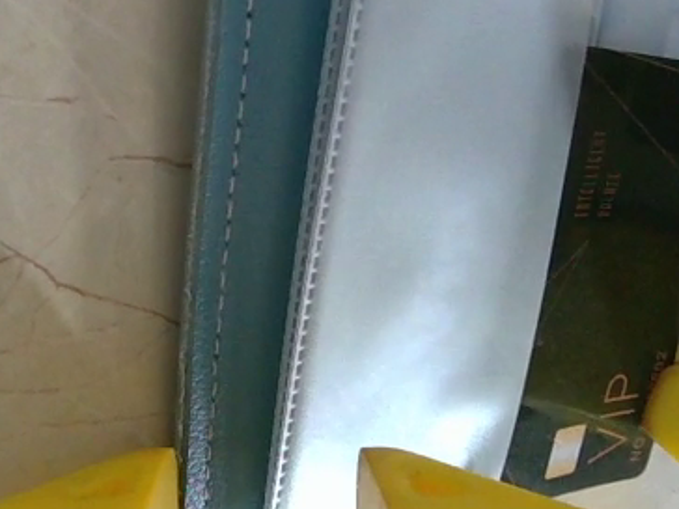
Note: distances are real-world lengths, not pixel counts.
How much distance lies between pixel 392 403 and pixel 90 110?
2.40 inches

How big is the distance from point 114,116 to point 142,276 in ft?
0.06

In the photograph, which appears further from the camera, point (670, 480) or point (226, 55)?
point (670, 480)

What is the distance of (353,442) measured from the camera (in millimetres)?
108

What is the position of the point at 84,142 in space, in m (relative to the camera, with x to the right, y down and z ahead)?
(-0.028, -0.012, 0.077)

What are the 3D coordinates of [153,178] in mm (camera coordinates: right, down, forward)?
(-22, -9, 84)

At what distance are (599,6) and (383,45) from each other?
0.05 m

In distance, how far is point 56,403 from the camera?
0.08 metres

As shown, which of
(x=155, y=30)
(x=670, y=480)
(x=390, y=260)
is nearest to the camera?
(x=155, y=30)

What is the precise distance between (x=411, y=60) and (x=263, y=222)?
0.03 metres

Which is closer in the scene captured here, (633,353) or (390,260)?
(390,260)

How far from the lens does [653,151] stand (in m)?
0.13

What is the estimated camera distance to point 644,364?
0.15m

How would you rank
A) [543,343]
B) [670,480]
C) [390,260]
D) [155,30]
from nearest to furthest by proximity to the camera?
[155,30] < [390,260] < [543,343] < [670,480]

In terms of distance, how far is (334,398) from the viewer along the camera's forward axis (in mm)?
102

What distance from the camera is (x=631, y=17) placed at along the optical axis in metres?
0.13

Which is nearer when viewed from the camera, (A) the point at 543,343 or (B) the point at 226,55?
(B) the point at 226,55

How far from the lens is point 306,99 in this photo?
89 mm

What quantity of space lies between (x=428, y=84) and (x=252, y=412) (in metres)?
0.05

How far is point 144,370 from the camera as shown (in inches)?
3.55

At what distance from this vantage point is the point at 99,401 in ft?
0.29

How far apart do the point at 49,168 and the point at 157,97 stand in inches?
0.58

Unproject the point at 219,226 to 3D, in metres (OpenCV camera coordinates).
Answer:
(-0.015, -0.003, 0.087)
